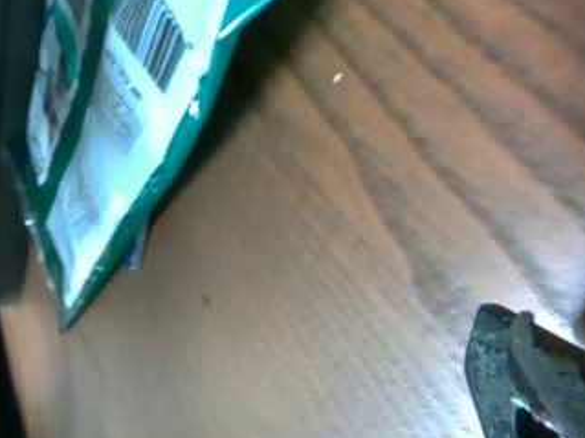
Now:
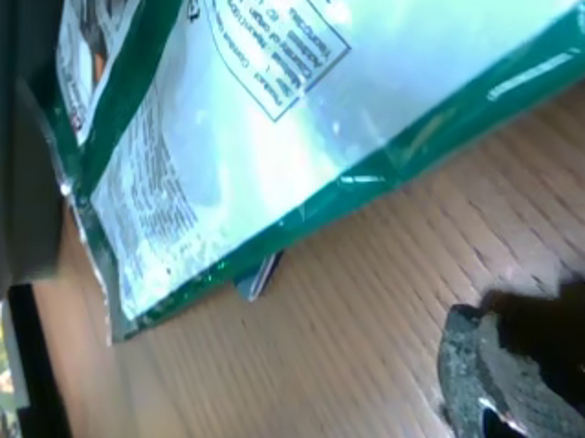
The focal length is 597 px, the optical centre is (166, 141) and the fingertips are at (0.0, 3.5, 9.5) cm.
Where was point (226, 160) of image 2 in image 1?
[108, 176]
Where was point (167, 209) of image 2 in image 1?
[85, 212]
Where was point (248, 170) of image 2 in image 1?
[118, 180]
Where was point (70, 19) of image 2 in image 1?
[37, 100]
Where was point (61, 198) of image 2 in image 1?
[26, 233]
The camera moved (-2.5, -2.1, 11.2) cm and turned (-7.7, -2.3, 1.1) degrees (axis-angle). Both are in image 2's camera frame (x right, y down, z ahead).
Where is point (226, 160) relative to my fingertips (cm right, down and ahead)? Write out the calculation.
In image 1: (108, 176)
Lens distortion: small
Without the rotation = (108, 176) rotated by (7.7, 2.3, -1.1) degrees = (132, 97)
Parallax in x = 132 − 226 = -94 px
Pixels from centre = 132 − 166 = -34 px
Depth = (focal length × move right − pixels from centre × move ahead) ÷ parallax = (597 × (-2.5) − (-34) × 11.2) ÷ (-94) = (-1492.5 − (-380.8)) ÷ (-94) = -1111.7 ÷ (-94) = 11.8 cm
Right of the camera = (x − centre x) × depth ÷ focal length = (226 − 166) × 11.8 ÷ 597 = 1.2 cm
Down from the camera = (y − centre y) × depth ÷ focal length = (160 − 141) × 11.8 ÷ 597 = 0.4 cm
From the fingertips = (right, down, depth) − fingertips = (1.2, 0.4, 11.8) − (0.0, 3.5, 9.5) = (1.2, -3.1, 2.3) cm
Between the fingers? no
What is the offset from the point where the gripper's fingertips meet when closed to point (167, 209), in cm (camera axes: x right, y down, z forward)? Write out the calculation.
In image 1: (85, 212)
Lens distortion: small
Without the rotation = (85, 212) rotated by (7.7, 2.3, -1.1) degrees = (110, 133)
Parallax in y = 133 − 209 = -76 px
Pixels from centre = 133 − 141 = -8 px
Depth = (focal length × move down − pixels from centre × move ahead) ÷ parallax = (597 × (-2.1) − (-8) × 11.2) ÷ (-76) = (-1253.7 − (-89.6)) ÷ (-76) = -1164.1 ÷ (-76) = 15.3 cm
Right of the camera = (x − centre x) × depth ÷ focal length = (167 − 166) × 15.3 ÷ 597 = 0.0 cm
Down from the camera = (y − centre y) × depth ÷ focal length = (209 − 141) × 15.3 ÷ 597 = 1.7 cm
From the fingertips = (right, down, depth) − fingertips = (0.0, 1.7, 15.3) − (0.0, 3.5, 9.5) = (0.0, -1.8, 5.8) cm
Between the fingers? no
